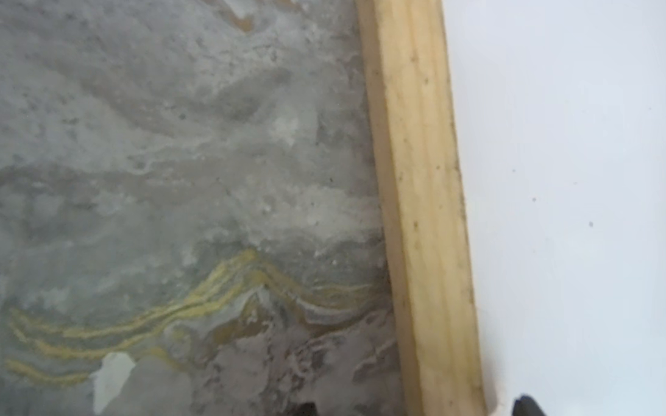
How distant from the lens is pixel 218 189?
0.100 m

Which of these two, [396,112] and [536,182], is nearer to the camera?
[396,112]

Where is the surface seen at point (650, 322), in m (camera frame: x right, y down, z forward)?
(0.095, 0.032, 0.108)

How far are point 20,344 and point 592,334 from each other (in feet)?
0.452

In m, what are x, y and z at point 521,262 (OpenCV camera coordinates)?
(0.052, 0.014, 0.105)

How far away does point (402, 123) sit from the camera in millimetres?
81

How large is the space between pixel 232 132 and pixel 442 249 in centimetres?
5.3

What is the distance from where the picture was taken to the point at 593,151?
10.0 centimetres

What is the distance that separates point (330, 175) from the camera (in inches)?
3.97

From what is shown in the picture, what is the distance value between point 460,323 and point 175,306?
0.064 meters

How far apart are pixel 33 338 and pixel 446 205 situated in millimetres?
90

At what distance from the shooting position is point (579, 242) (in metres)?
0.104

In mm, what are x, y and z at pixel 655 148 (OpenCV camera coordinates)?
(92, -16, 100)

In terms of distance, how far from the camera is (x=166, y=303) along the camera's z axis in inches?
4.01

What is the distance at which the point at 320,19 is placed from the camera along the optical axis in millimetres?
97

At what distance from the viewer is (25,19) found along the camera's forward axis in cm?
9.5

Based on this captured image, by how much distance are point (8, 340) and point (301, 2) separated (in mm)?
91

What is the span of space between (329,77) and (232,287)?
2.01 inches

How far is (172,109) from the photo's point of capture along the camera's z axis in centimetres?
9.8

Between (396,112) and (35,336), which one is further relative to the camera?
(35,336)
